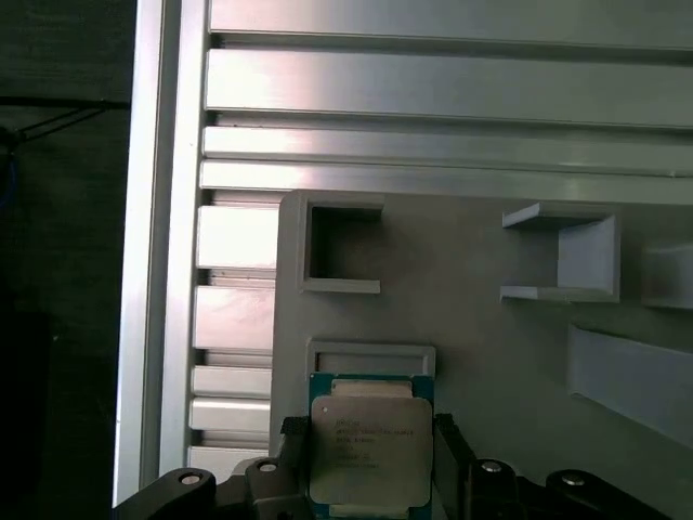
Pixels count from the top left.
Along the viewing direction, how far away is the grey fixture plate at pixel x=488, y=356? 8.1 inches
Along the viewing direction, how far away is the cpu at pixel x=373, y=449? 5.9 inches
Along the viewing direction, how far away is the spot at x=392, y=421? 5.9 inches
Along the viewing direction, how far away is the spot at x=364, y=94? 8.5 inches
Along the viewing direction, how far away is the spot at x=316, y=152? 8.5 inches
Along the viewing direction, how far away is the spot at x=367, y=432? 5.9 inches
